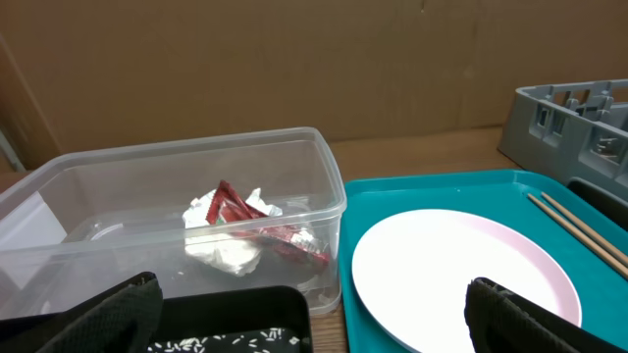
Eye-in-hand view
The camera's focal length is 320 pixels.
Should the hand be moved left or right to match up with the plate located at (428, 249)? Right!
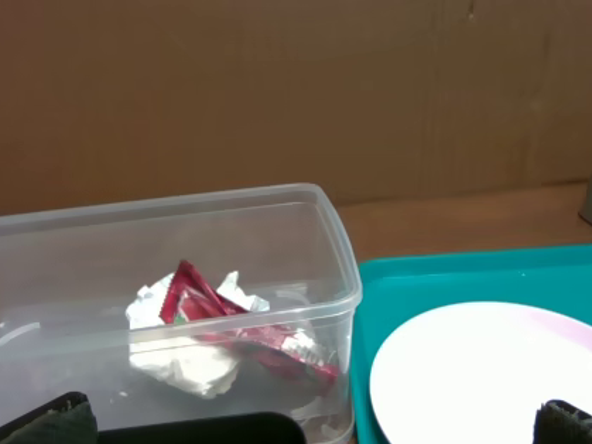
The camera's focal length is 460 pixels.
Should the hand be moved left or right to match up with the plate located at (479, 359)? Right!
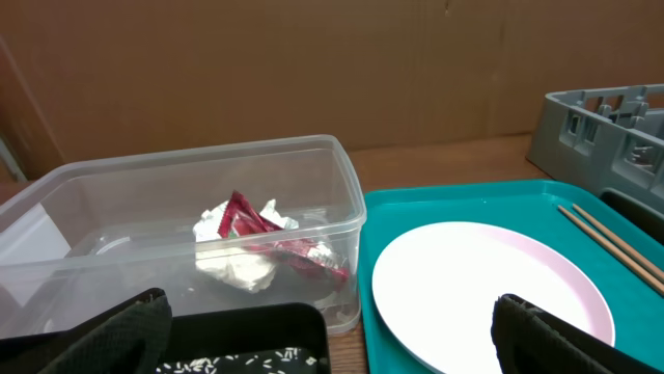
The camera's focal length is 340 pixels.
Should the hand be moved left or right to match up with the plate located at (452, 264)? Right!
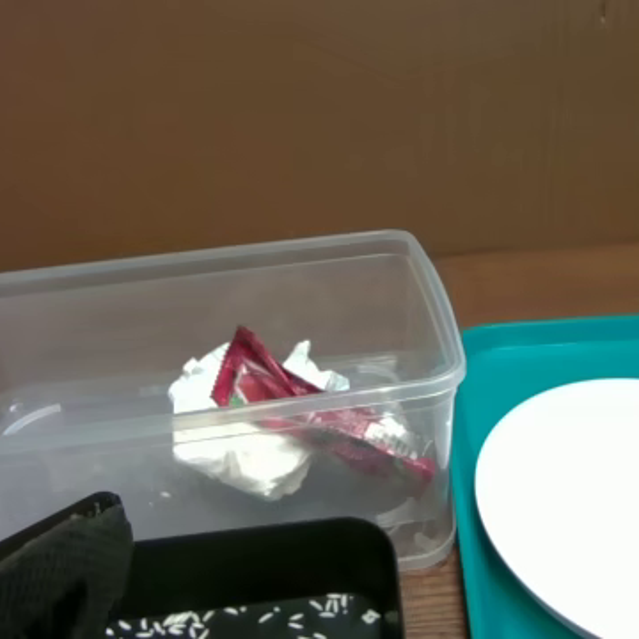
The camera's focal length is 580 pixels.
Should the hand be moved left or right to match up with the plate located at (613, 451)? Right!
